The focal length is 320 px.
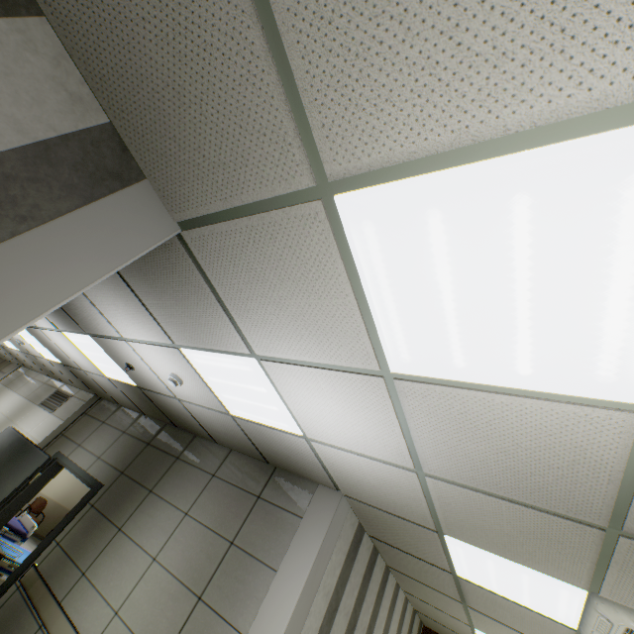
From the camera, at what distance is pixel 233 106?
3.73ft

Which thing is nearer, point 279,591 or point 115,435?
point 279,591

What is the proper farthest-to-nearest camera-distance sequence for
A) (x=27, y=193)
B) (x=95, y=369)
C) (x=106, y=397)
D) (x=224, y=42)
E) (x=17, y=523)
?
(x=17, y=523) → (x=106, y=397) → (x=95, y=369) → (x=27, y=193) → (x=224, y=42)

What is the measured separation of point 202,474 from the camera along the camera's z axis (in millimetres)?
4164

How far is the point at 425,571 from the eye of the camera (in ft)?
12.0

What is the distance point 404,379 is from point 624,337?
34.6 inches

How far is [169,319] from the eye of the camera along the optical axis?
101 inches

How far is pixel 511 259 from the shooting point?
1.02 metres

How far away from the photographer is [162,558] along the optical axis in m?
3.45

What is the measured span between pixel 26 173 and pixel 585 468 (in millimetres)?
2698

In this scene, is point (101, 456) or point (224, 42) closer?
point (224, 42)

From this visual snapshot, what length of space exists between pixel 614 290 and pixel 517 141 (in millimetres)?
535

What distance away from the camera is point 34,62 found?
126cm

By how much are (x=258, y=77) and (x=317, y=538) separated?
11.6 feet

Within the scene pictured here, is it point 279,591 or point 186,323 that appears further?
point 279,591

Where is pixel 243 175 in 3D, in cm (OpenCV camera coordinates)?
(-31, -58, 131)

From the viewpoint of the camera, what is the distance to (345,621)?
3463 millimetres

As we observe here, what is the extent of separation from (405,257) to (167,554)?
13.5ft

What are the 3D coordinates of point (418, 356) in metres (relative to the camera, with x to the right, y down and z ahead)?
(0.48, 0.19, 1.50)

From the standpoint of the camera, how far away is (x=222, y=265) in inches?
69.7

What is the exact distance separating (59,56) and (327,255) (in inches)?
54.7

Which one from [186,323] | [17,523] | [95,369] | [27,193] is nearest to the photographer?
[27,193]

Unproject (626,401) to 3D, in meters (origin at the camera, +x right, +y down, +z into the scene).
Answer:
(1.12, 0.31, 1.15)
